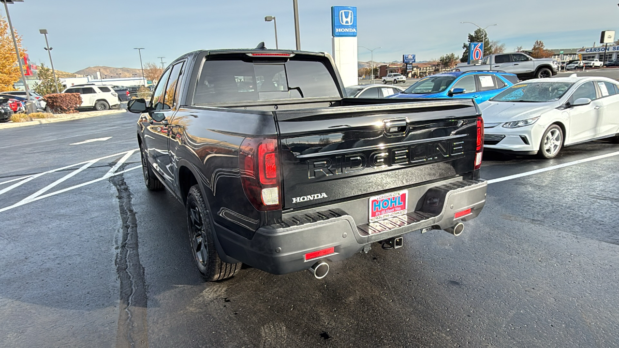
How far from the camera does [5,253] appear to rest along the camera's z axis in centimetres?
416

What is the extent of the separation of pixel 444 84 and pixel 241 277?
410 inches

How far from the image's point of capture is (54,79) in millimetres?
43875

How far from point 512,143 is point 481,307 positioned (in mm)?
5223

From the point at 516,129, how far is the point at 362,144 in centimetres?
569

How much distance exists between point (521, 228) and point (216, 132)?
3.42 metres

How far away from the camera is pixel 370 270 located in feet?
11.5

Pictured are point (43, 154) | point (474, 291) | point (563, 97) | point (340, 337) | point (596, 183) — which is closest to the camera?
point (340, 337)

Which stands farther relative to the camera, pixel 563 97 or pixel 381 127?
pixel 563 97

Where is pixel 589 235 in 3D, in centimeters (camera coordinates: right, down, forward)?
(286, 63, 401)

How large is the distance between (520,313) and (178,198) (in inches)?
123

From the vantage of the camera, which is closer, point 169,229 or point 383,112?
point 383,112

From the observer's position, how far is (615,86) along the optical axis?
8289 mm

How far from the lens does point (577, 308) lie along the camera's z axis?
2.81 m

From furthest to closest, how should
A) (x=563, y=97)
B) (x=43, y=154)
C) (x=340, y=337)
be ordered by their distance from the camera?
(x=43, y=154), (x=563, y=97), (x=340, y=337)

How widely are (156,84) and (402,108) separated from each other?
408 cm

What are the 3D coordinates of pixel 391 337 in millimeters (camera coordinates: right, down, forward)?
(538, 1074, 2580)

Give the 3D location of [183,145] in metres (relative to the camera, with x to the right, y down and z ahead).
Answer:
(-1.10, -0.25, 3.43)

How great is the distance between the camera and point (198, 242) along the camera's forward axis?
3.54 meters

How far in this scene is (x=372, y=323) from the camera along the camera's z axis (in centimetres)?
275

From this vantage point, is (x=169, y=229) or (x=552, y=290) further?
(x=169, y=229)

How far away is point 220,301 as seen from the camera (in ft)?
10.1

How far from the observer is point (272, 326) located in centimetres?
275
